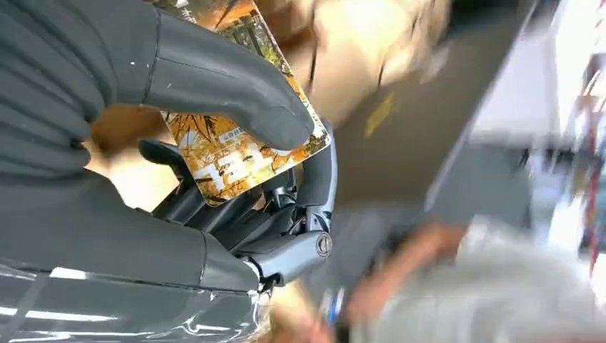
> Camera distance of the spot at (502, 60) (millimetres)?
276 mm
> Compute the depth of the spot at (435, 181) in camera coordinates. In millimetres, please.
198 mm
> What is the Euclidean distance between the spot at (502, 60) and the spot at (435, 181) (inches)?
6.4 in
